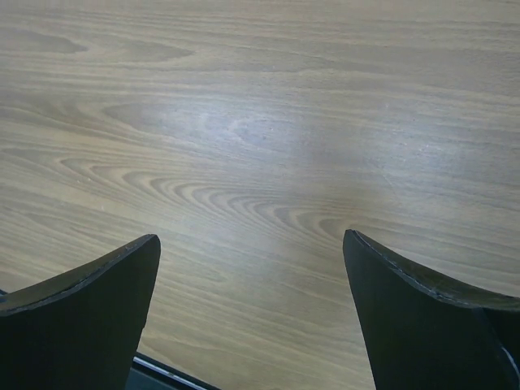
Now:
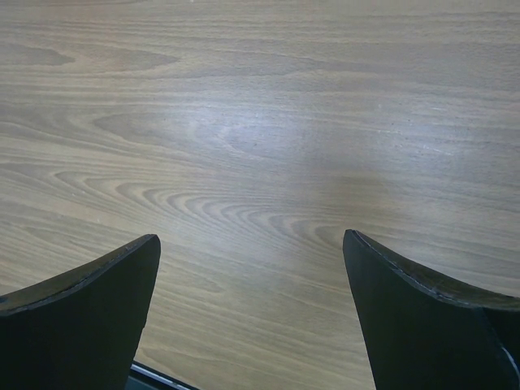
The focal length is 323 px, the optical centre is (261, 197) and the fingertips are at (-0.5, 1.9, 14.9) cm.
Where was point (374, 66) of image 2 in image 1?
[383, 67]
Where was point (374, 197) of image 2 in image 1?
[378, 192]
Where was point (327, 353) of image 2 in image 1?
[326, 343]
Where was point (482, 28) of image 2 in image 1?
[485, 37]
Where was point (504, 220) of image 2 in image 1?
[501, 217]
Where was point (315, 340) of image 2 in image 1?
[315, 330]
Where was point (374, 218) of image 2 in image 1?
[377, 213]
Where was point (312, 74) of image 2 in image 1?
[323, 72]
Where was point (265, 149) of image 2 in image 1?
[274, 142]
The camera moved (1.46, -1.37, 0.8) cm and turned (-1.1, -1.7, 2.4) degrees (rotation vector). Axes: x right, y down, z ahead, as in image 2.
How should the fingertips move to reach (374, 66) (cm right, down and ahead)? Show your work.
Match in image 1: (383, 67)
Lens distortion: small
Without the rotation = (383, 67) rotated by (1.1, 1.7, -2.4) degrees = (389, 53)
Parallax in x = 389 - 374 = 15 px
Pixels from centre = 389 - 261 = 128 px
Depth = (focal length * move right - pixels from centre * move ahead) / parallax = (323 * 1.46 - 128 * 0.8) / 15 = (471.58 - 102.4) / 15 = 369.18 / 15 = 24.6 cm
Right of the camera ≈ 8.8 cm
Down from the camera ≈ -10.2 cm
Offset = (right, down, depth) - fingertips = (8.8, -10.2, 24.6) - (-0.5, 1.9, 14.9) = (9.3, -12.1, 9.7) cm
Between the fingers? no
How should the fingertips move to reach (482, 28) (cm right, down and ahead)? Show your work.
Match in image 1: (485, 37)
Lens distortion: small
Without the rotation = (485, 37) rotated by (1.1, 1.7, -2.4) degrees = (495, 16)
Parallax in x = 495 - 482 = 13 px
Pixels from centre = 495 - 261 = 234 px
Depth = (focal length * move right - pixels from centre * move ahead) / parallax = (323 * 1.46 - 234 * 0.8) / 13 = (471.58 - 187.2) / 13 = 284.38 / 13 = 21.9 cm
Right of the camera ≈ 15.2 cm
Down from the camera ≈ -11.6 cm
Offset = (right, down, depth) - fingertips = (15.2, -11.6, 21.9) - (-0.5, 1.9, 14.9) = (15.7, -13.5, 7.0) cm
Between the fingers? no
